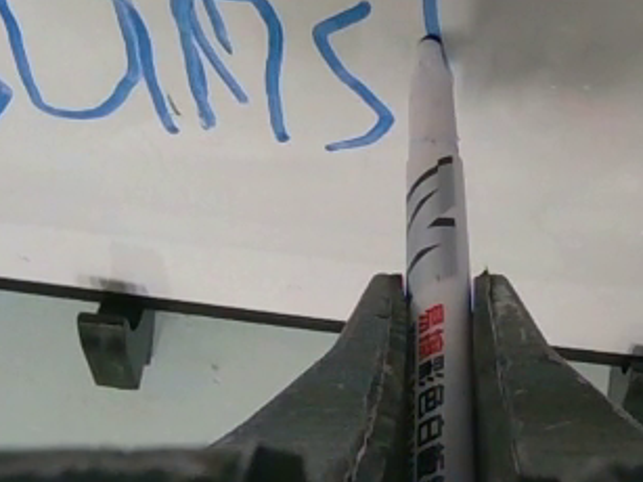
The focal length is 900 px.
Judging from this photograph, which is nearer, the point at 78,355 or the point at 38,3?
the point at 38,3

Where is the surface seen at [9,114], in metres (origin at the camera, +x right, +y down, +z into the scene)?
(-0.070, -0.029, 0.215)

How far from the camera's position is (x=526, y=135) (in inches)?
7.55

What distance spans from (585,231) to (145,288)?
125 mm

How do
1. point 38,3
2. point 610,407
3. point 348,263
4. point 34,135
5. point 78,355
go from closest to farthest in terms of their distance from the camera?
point 610,407, point 38,3, point 34,135, point 348,263, point 78,355

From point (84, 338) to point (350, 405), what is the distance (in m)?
0.197

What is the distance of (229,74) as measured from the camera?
0.633 ft

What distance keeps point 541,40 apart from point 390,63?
0.031m

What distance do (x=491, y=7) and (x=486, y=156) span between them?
42 mm

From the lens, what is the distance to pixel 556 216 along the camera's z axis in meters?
0.212

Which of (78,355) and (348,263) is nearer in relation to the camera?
(348,263)

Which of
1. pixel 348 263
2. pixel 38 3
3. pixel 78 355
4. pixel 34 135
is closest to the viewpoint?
pixel 38 3

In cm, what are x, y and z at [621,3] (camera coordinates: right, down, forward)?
(5.6, -4.4, 16.0)

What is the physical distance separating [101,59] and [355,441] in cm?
13.7

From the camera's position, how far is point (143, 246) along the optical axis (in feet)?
0.815

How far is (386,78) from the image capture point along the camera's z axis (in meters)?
0.186

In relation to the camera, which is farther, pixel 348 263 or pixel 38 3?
pixel 348 263

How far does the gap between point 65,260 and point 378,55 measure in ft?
0.392

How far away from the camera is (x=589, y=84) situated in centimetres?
17.8

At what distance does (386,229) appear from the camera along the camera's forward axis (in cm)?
22.7

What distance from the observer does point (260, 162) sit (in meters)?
0.214

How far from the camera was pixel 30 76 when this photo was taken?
0.203 metres

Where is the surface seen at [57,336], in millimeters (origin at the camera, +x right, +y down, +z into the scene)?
(-81, 29, 299)
